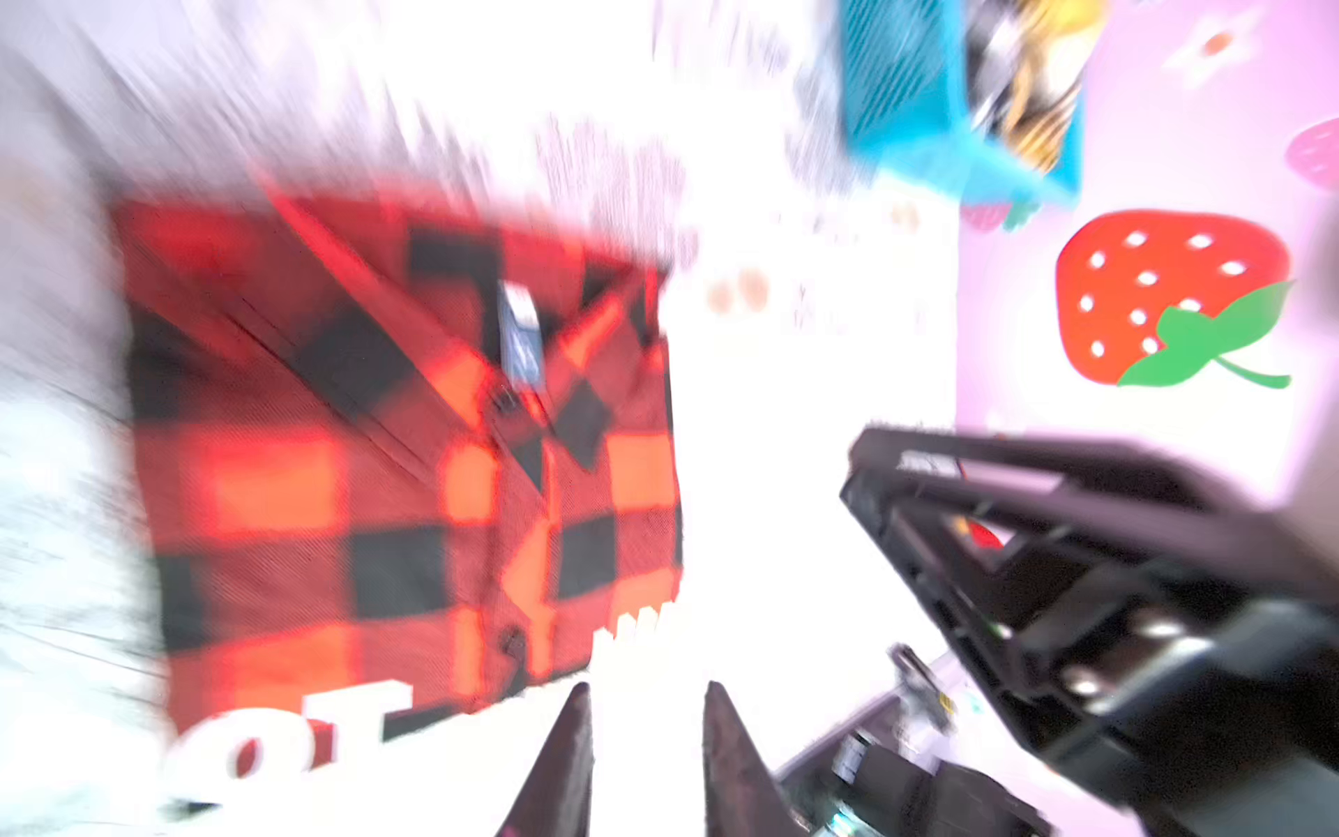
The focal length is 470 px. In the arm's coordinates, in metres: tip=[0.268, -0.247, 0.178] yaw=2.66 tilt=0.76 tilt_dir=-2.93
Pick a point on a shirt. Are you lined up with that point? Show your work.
Shirt: at (406, 521)
Spot straight below the gripper: (451, 543)
Error right in the picture ≈ -0.019 m
Error up in the picture ≈ 0.011 m
Picture right, in the arm's axes = (cos(yaw), sin(yaw)) = (cos(2.66), sin(2.66)) = (-0.886, 0.463)
Picture up, in the arm's axes = (-sin(yaw), cos(yaw)) = (-0.463, -0.886)
Move = error right * picture right + error up * picture up = -0.019 * (-0.886, 0.463) + 0.011 * (-0.463, -0.886) = (0.012, -0.019) m
Goal = tip + move = (0.268, -0.247) + (0.012, -0.019) = (0.280, -0.266) m
Length of the move = sqrt(0.012^2 + (-0.019)^2) = 0.022 m
Lined up (within 0.02 m)? 0.022 >= 0.02, so no
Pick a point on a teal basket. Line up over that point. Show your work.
Teal basket: at (909, 129)
Spot straight below the gripper: (451, 543)
Error right in the picture ≈ 0.321 m
Error up in the picture ≈ 0.267 m
Picture right, in the arm's axes = (cos(yaw), sin(yaw)) = (cos(2.66), sin(2.66)) = (-0.886, 0.463)
Picture up, in the arm's axes = (-sin(yaw), cos(yaw)) = (-0.463, -0.886)
Move = error right * picture right + error up * picture up = 0.321 * (-0.886, 0.463) + 0.267 * (-0.463, -0.886) = (-0.408, -0.088) m
Goal = tip + move = (0.268, -0.247) + (-0.408, -0.088) = (-0.140, -0.335) m
Length of the move = sqrt((-0.408)^2 + (-0.088)^2) = 0.417 m
Lined up to begin with (within 0.02 m)? 0.417 >= 0.02, so no
